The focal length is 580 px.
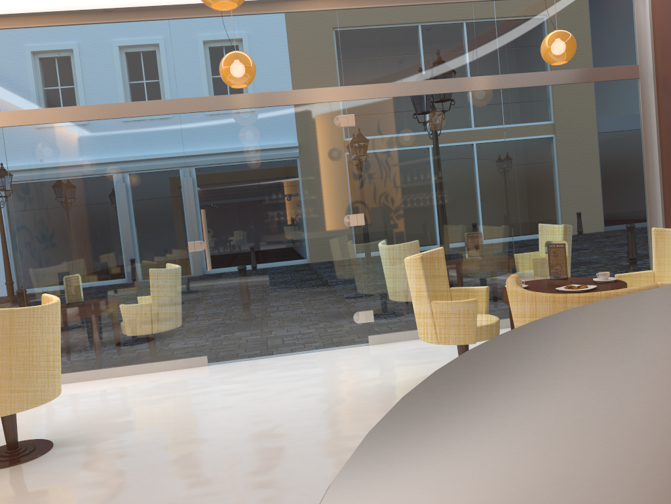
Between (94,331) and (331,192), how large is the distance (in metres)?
2.70

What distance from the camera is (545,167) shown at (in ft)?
20.1

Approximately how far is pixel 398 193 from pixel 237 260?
69.8 inches

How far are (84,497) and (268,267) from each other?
303cm

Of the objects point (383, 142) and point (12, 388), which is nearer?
point (12, 388)

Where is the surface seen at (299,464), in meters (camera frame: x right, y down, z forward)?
(-0.20, 1.19, 3.27)

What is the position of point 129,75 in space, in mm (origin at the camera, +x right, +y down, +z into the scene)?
(-1980, -1690, 5583)

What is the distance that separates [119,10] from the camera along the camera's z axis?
5533 mm

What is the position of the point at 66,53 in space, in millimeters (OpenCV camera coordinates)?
(-2547, -1877, 5503)

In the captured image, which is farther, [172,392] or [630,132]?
[630,132]

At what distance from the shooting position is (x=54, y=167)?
554 centimetres

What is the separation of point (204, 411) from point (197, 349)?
1.48 meters

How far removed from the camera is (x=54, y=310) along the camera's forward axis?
381 centimetres

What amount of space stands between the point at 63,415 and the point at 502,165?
4.72m

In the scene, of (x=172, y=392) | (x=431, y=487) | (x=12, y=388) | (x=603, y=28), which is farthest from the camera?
(x=603, y=28)

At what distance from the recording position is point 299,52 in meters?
5.76

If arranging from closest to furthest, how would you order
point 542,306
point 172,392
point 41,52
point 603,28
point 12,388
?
1. point 542,306
2. point 12,388
3. point 172,392
4. point 41,52
5. point 603,28

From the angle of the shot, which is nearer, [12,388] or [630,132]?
[12,388]

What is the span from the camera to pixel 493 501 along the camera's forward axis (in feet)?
1.72

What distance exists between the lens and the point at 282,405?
14.2ft

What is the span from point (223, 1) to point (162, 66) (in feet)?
8.96

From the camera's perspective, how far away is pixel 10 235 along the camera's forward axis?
5.53 metres

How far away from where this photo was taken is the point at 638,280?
4.68 m
